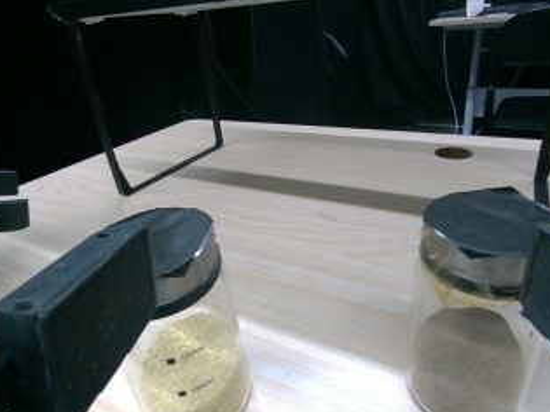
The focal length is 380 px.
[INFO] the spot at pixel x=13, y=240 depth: 42cm
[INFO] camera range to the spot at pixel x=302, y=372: 22cm
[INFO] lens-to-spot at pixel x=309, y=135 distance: 64cm
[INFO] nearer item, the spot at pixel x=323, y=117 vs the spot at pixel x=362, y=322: the spot at pixel x=362, y=322
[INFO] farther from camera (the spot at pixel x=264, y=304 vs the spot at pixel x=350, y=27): the spot at pixel x=350, y=27
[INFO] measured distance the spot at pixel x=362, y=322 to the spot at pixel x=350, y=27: 203cm
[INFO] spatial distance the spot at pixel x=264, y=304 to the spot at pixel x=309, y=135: 42cm
